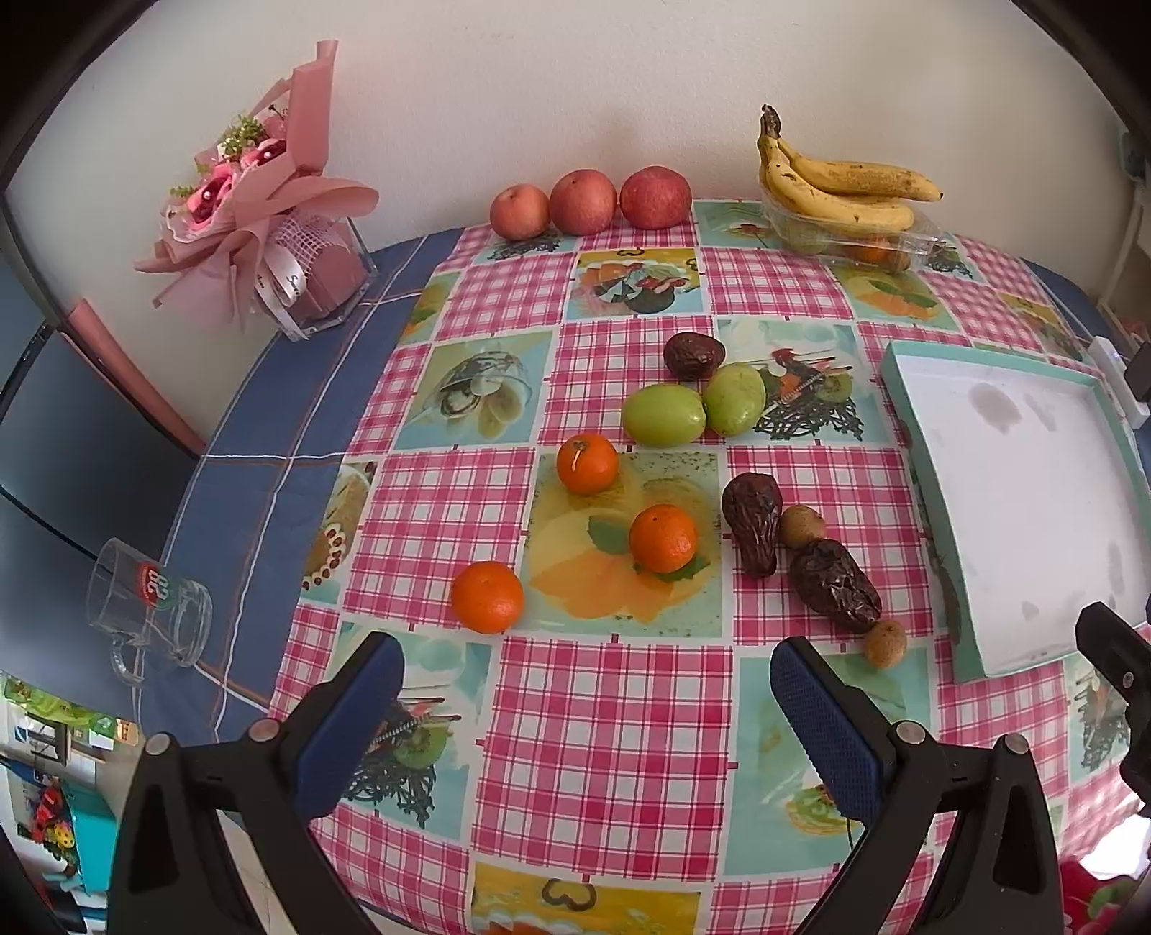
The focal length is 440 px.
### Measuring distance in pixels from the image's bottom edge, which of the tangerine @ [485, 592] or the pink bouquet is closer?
The tangerine.

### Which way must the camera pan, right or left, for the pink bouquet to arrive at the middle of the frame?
Left.

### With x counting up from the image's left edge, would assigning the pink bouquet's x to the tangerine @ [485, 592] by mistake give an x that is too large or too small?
Too small.

